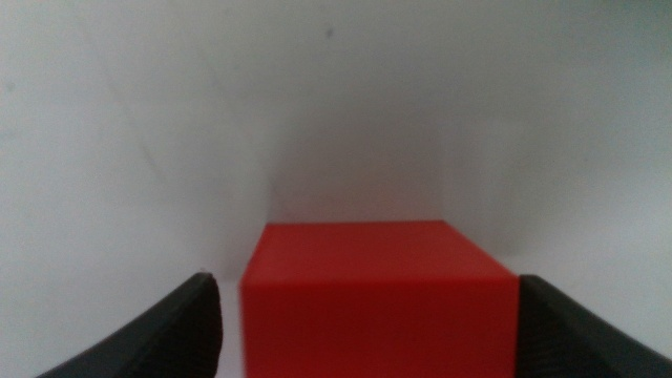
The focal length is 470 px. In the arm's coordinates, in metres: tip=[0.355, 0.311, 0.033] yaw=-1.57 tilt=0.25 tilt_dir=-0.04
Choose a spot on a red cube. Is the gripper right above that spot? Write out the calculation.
Red cube: pixel (379, 299)
Spot straight below the gripper: (362, 314)
Offset right in the picture ≈ 0.002 m
Offset up in the picture ≈ 0.013 m
Picture right, in the arm's axes = (cos(yaw), sin(yaw)) = (cos(-1.57), sin(-1.57)) = (0.001, -1.000)
Picture up, in the arm's axes = (-sin(yaw), cos(yaw)) = (1.000, 0.001)
Move = offset right × picture right + offset up × picture up = 0.002 × (0.001, -1.000) + 0.013 × (1.000, 0.001) = (0.013, -0.002) m
Goal = tip + move = (0.355, 0.311) + (0.013, -0.002) = (0.368, 0.309) m
Distance to move = √(0.013² + (-0.002)²) = 0.013 m
Lined up (within 0.02 m)? 0.013 < 0.02, so yes
